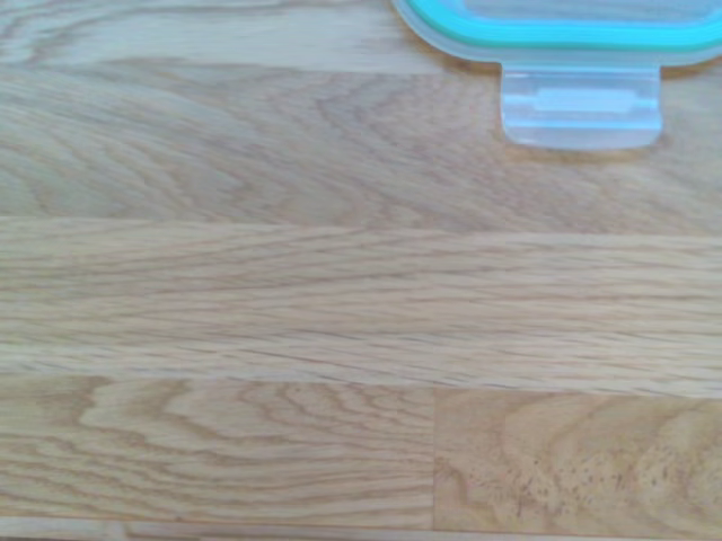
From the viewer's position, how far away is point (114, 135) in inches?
8.69

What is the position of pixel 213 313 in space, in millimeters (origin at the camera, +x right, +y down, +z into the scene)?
(-50, 12, 217)

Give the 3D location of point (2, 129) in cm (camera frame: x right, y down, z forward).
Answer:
(-11.9, -4.8, 22.1)

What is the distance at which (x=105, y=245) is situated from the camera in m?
0.218

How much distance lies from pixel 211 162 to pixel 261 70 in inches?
1.35

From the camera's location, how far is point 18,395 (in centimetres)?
21.6

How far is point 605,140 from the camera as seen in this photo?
0.213 meters

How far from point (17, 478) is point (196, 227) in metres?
0.097

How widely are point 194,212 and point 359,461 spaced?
0.095 meters

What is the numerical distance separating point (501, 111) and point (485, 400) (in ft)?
0.303

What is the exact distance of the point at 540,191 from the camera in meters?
0.218

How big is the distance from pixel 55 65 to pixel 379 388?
5.84 inches

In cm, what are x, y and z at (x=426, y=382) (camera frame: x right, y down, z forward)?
(1.8, 3.4, 21.5)

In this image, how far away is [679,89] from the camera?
0.219 meters

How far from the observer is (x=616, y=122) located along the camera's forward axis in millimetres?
212

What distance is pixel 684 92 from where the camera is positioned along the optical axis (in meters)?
0.219

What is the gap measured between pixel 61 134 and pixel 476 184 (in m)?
0.135

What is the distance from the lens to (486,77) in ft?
0.722
